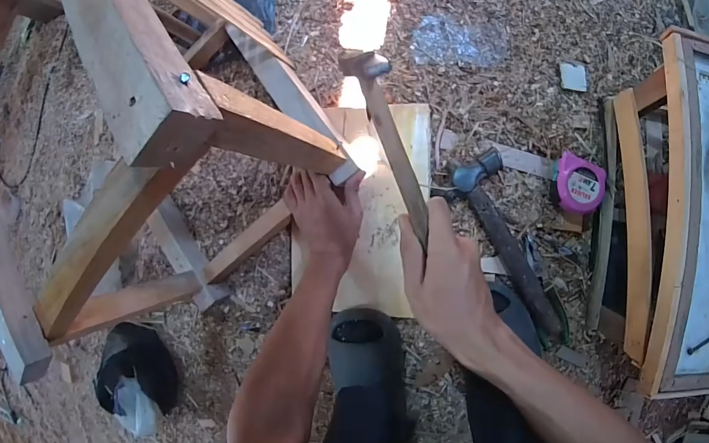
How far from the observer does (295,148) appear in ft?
1.082

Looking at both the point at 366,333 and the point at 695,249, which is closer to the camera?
the point at 695,249

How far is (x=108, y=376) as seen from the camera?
570 mm

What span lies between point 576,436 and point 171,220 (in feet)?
1.994

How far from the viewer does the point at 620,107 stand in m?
0.425

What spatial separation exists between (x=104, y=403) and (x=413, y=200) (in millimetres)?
711

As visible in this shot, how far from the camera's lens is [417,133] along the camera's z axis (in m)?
0.492

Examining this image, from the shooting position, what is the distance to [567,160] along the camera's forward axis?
1.520 feet

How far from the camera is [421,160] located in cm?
49.0

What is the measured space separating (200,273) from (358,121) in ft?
1.078

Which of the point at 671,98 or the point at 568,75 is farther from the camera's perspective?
the point at 568,75

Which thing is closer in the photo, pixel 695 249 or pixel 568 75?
pixel 695 249

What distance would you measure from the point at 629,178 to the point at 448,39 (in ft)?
1.108

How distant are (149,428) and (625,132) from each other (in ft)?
3.055

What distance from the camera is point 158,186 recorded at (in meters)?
0.221

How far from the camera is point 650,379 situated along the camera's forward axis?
270 mm

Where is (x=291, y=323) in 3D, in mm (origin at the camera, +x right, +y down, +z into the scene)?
(-64, 101, 370)

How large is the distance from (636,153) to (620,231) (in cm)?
14.0

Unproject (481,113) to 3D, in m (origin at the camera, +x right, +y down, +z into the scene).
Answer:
(0.182, -0.155, 0.518)

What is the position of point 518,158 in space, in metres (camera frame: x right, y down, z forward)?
(0.235, -0.091, 0.512)

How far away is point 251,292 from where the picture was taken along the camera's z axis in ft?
1.911
